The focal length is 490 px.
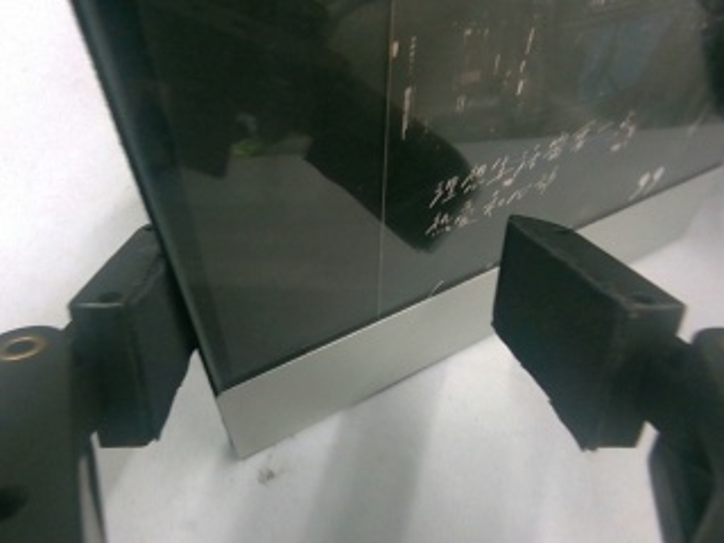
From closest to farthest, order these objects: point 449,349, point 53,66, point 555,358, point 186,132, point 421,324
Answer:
point 186,132
point 555,358
point 421,324
point 449,349
point 53,66

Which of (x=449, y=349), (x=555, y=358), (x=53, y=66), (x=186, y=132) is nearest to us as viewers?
(x=186, y=132)

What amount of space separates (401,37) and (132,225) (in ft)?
0.374

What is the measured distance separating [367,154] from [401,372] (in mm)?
71

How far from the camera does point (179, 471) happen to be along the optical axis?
11.2 centimetres

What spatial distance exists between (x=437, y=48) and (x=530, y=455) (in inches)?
3.97

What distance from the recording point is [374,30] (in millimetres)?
63

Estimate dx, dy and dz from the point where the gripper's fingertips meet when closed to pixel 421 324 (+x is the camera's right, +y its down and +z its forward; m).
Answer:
(0.018, 0.016, 0.003)

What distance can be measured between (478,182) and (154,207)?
5.7cm

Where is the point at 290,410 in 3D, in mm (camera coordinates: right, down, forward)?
(-16, 31, 108)

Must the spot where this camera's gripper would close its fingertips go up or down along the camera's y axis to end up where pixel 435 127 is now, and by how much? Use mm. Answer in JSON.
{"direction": "up", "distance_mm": 18}

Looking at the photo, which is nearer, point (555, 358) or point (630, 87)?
point (555, 358)

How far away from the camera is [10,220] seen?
143 millimetres

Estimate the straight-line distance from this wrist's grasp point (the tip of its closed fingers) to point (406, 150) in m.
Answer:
0.035

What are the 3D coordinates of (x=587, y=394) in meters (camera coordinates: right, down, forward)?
(0.034, 0.019, 0.078)

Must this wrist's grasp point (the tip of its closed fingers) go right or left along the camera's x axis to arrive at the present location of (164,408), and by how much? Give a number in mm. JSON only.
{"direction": "left", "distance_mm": 26}

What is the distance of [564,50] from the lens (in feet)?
0.306

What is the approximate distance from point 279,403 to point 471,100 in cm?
6.8

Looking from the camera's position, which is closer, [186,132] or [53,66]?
[186,132]

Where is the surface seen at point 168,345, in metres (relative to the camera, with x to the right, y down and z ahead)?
(-0.031, 0.012, 0.076)

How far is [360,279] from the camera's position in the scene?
0.091 meters

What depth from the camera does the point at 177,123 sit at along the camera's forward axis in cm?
5.6

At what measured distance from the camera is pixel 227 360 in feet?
0.277

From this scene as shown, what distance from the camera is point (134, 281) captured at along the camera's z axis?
2.82 inches

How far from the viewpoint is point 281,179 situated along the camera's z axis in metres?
0.069

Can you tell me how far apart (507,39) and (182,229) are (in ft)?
0.201
